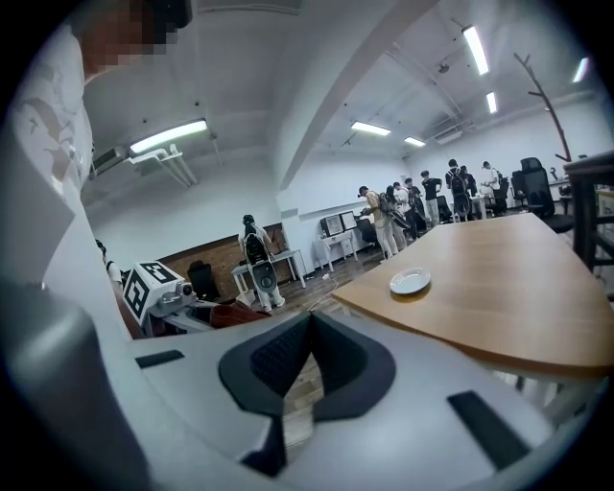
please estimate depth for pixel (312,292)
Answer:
218.1 cm
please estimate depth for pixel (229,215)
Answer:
246.9 cm
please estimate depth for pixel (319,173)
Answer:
305.7 cm
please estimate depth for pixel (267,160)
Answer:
263.8 cm
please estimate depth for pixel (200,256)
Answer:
232.7 cm
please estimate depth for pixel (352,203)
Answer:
335.7 cm
